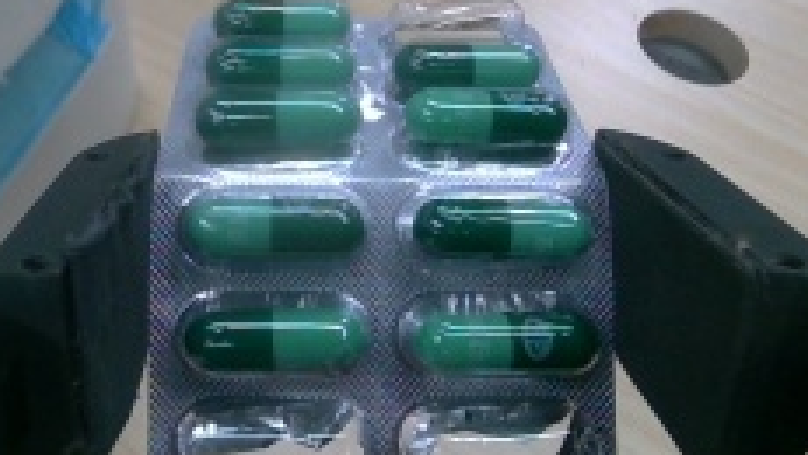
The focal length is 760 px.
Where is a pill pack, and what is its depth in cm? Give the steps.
Location: (379, 274)
Edges: (152, 271), (610, 271)
Size in pixels = 610 - 152 = 458 px
Physical size ≈ 5.3 cm
Depth = focal length × physical size / size in pixels = 760 × 5.3 / 458 = 8.8 cm
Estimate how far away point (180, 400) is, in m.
0.083
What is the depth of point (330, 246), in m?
0.086
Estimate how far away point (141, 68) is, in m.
0.326
